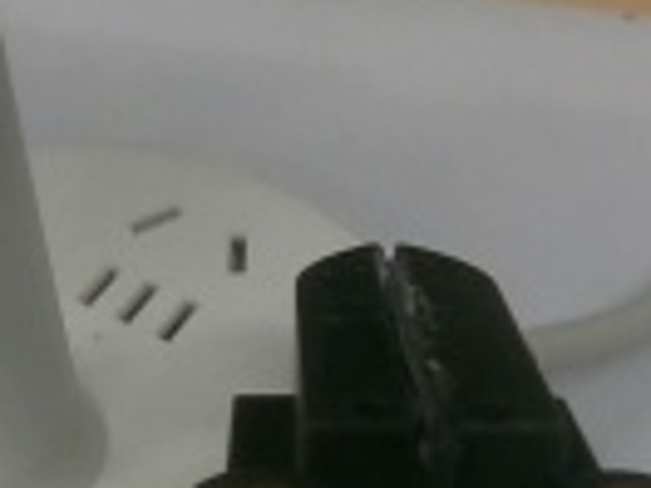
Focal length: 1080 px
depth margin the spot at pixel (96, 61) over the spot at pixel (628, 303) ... 0.060 metres
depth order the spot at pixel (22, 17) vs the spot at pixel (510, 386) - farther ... The spot at pixel (22, 17)
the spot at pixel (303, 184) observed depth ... 0.207 metres
